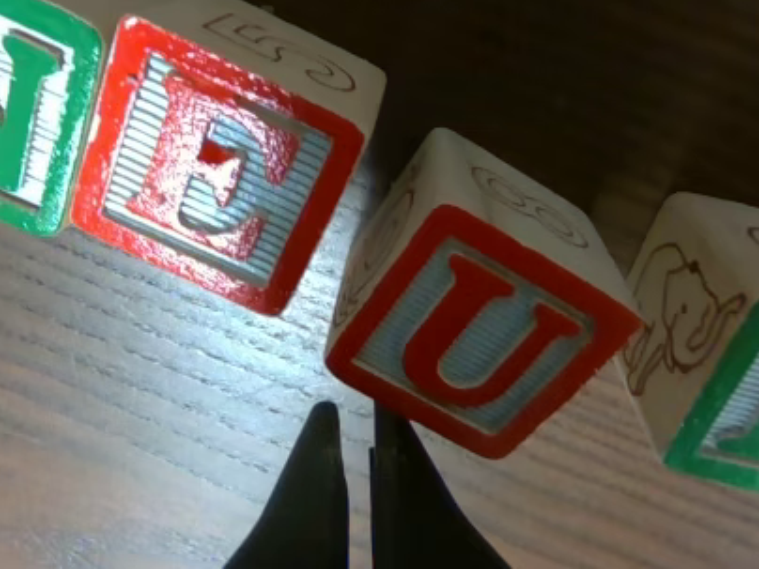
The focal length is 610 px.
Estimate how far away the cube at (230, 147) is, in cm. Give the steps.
Actual span ≈ 3.0 cm
Endpoints: (104, 89), (339, 198)
Span in the image = sqrt((339 - 104)^2 + (198 - 89)^2) = 259 px
Distance from the camera = focal length * actual span / span in the image = 610 * 3.0 / 259 = 7.1 cm
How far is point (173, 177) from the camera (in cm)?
7.2
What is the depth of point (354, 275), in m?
0.090
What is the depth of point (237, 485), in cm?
13.7
